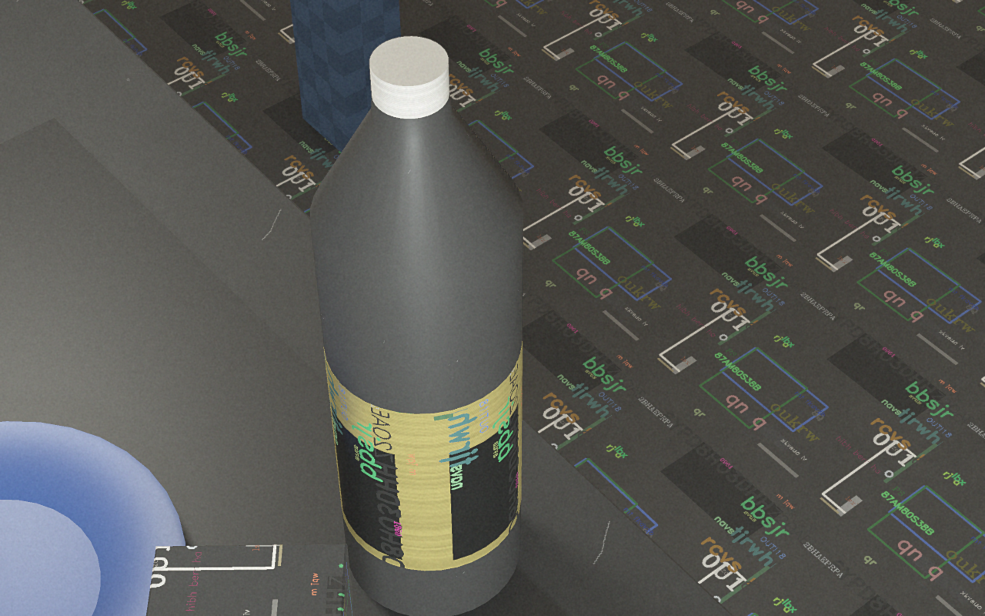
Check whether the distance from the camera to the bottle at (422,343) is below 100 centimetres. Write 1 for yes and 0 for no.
1
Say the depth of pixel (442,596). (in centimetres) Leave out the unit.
86.8
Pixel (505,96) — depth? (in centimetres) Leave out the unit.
248.3
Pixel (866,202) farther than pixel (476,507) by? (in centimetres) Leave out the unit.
150.6
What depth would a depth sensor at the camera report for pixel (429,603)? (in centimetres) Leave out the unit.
87.2
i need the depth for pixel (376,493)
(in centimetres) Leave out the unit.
81.9
